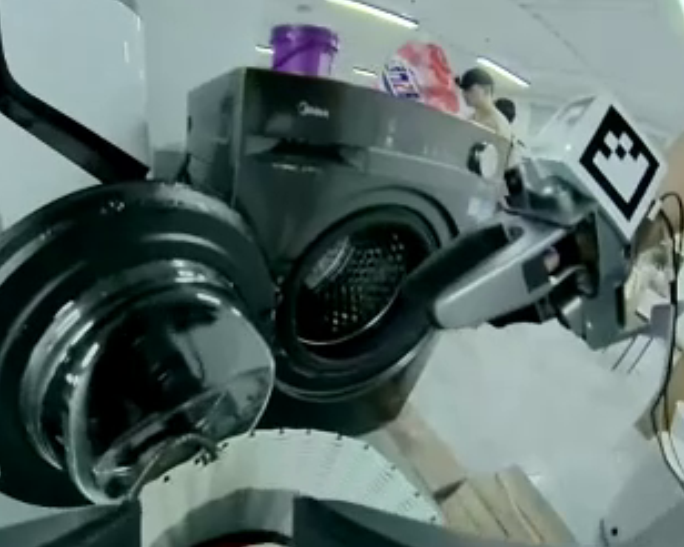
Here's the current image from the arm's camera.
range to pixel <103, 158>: 45.5cm
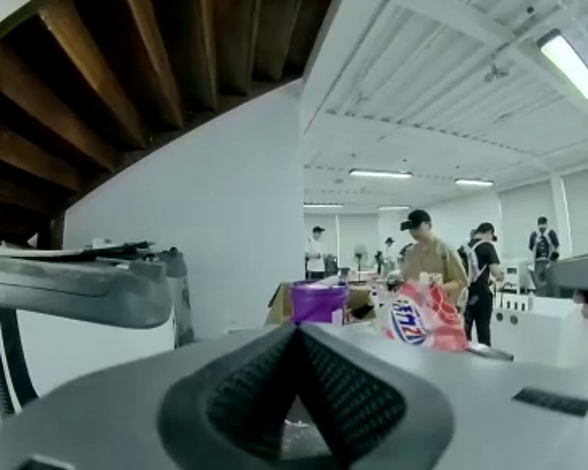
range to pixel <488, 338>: 211.2cm
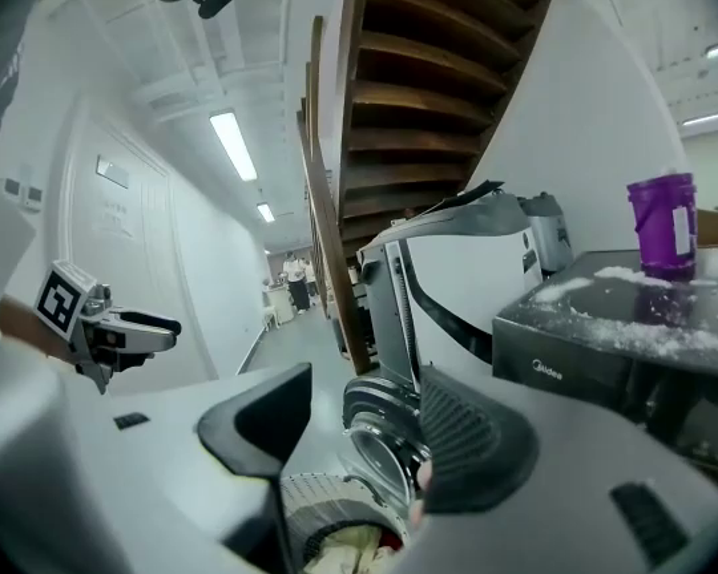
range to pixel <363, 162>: 126.1cm
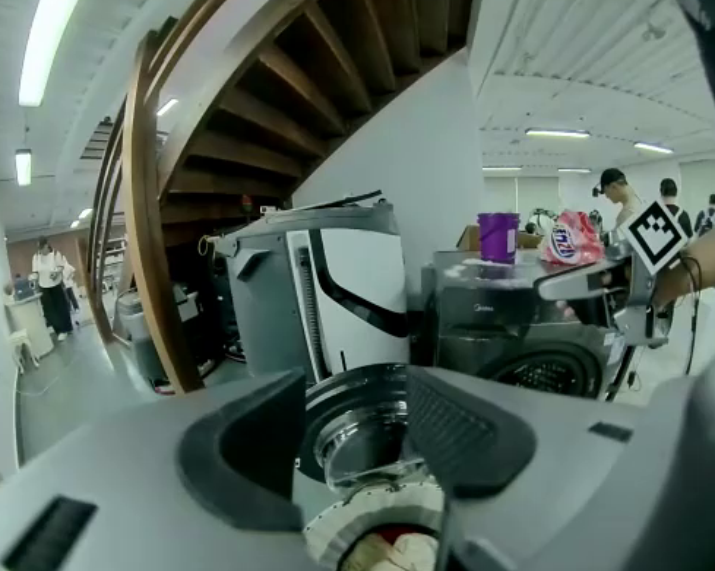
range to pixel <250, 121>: 89.8cm
